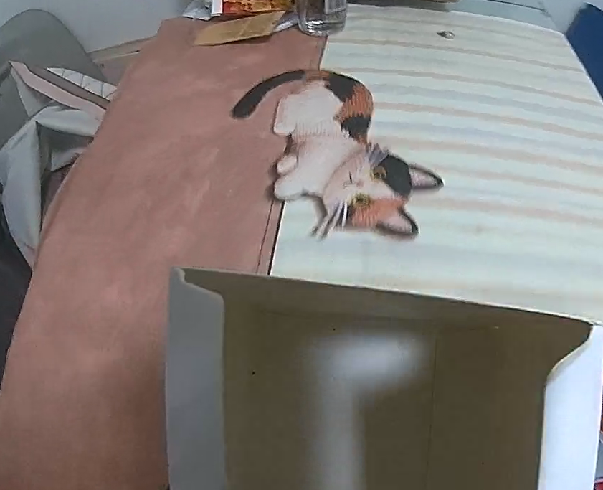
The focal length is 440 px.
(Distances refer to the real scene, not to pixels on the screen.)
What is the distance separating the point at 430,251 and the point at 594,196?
8.50 inches

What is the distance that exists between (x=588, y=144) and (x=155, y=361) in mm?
542

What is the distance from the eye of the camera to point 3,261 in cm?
92.9

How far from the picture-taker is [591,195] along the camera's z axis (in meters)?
0.414

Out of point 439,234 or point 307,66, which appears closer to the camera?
point 439,234

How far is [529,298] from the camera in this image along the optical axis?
0.351 meters

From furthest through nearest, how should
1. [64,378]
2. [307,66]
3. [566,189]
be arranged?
[307,66] > [566,189] > [64,378]

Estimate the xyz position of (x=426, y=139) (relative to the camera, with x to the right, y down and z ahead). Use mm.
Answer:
(136, -123, 476)

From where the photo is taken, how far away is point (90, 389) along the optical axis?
34.7 centimetres

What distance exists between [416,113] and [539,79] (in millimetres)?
220

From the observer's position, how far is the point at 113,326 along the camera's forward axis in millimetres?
380

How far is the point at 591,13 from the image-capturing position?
0.754m

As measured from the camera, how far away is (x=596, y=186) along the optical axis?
0.421 meters

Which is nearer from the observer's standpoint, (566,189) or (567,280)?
(567,280)

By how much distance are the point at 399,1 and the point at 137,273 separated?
638mm

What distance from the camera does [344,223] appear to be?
1.366ft

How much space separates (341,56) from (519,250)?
0.379m

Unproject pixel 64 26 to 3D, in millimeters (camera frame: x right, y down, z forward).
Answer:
(-658, -617, 969)

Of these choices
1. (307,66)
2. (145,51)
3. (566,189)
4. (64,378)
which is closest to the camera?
(64,378)

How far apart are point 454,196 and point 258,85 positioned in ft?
0.993

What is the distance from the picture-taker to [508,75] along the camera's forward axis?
0.549 meters

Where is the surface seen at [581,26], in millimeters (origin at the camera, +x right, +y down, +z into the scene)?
(605, -552, 789)

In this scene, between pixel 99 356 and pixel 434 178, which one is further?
pixel 434 178
